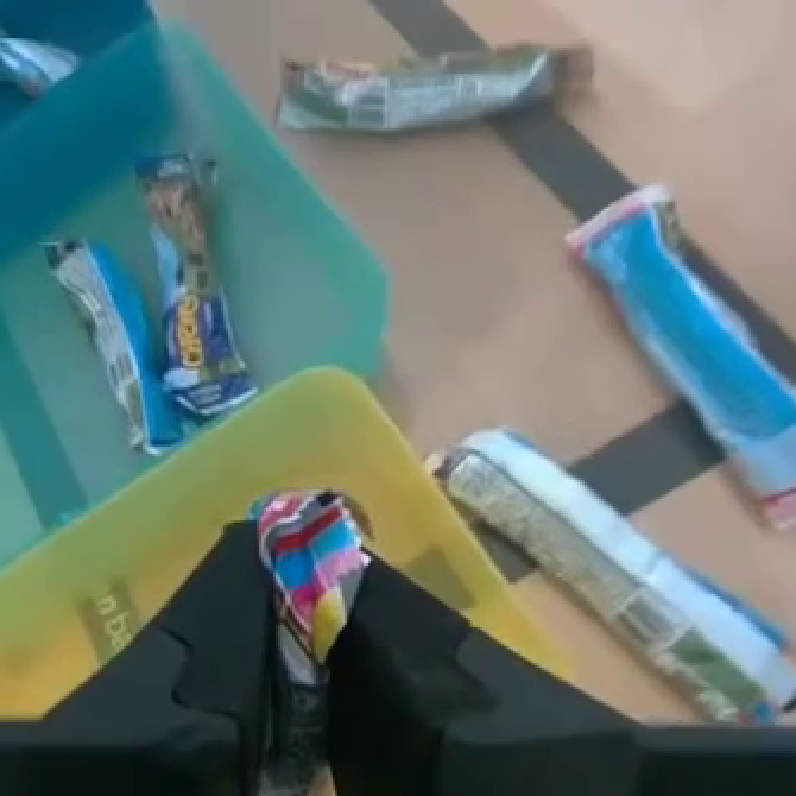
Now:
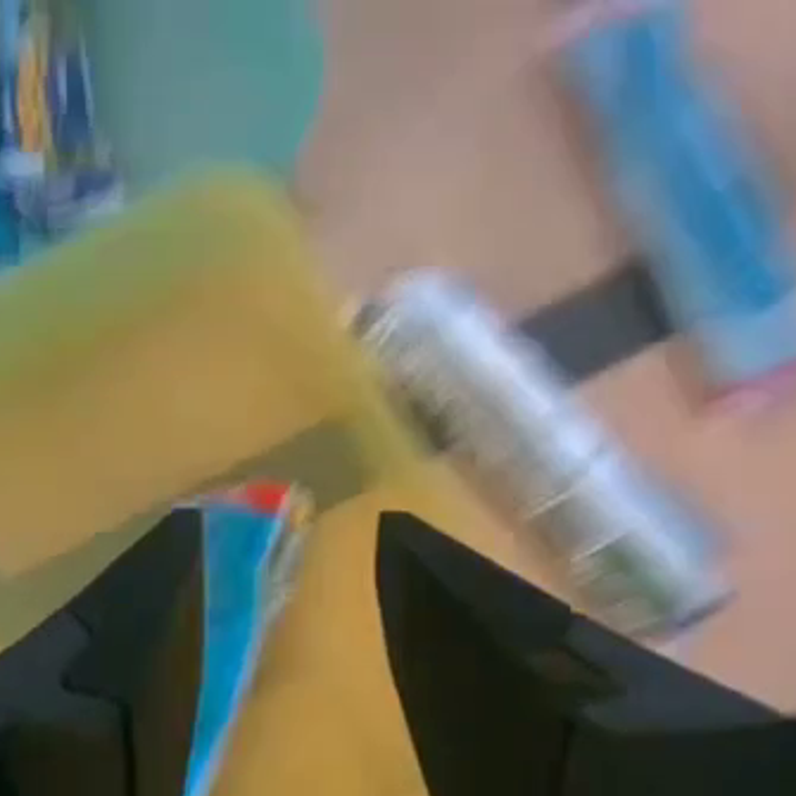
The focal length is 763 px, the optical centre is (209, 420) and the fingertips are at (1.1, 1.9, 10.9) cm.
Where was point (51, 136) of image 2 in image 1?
[202, 353]
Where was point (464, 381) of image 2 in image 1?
[534, 506]
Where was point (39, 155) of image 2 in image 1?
[194, 367]
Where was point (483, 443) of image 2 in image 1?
[561, 555]
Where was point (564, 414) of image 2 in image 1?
[626, 528]
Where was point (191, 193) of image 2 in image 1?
[302, 381]
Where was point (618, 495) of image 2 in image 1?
[683, 594]
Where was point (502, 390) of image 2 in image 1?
[566, 511]
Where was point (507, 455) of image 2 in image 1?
[581, 563]
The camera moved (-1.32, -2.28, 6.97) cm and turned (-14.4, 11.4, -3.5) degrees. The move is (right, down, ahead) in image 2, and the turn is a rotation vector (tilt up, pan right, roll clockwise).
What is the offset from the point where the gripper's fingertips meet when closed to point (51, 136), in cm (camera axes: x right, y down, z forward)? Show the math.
Same point in image 1: (202, 353)
Lens distortion: small
Without the rotation = (202, 353) rotated by (14.4, -11.4, 3.5) degrees = (53, 141)
Disparity in y = 141 − 136 = 5 px, too small to triangulate
Depth by eye ≈ 23.9 cm
Right of the camera = (x − centre x) × depth ÷ focal length = (51 − 209) × 23.9 ÷ 763 = -4.9 cm
Down from the camera = (y − centre y) × depth ÷ focal length = (136 − 420) × 23.9 ÷ 763 = -8.9 cm
Offset = (right, down, depth) − fingertips = (-4.9, -8.9, 23.9) − (1.1, 1.9, 10.9) = (-6.0, -10.8, 13.0) cm
Between the fingers? no
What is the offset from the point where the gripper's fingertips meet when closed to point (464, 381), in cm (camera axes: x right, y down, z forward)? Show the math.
Same point in image 1: (534, 506)
Lens distortion: small
Without the rotation = (534, 506) rotated by (14.4, -11.4, 3.5) degrees = (367, 327)
Disparity in x = 367 − 464 = -97 px
Pixels from centre = 367 − 209 = 158 px
Depth = (focal length × move right − pixels from centre × move ahead) ÷ disparity = (763 × (-1.32) − 158 × 6.97) ÷ (-97) = (-1007.16 − 1101.26) ÷ (-97) = -2108.42 ÷ (-97) = 21.7 cm
Right of the camera = (x − centre x) × depth ÷ focal length = (464 − 209) × 21.7 ÷ 763 = 7.3 cm
Down from the camera = (y − centre y) × depth ÷ focal length = (381 − 420) × 21.7 ÷ 763 = -1.1 cm
Offset = (right, down, depth) − fingertips = (7.3, -1.1, 21.7) − (1.1, 1.9, 10.9) = (6.2, -3.0, 10.8) cm
Between the fingers? no
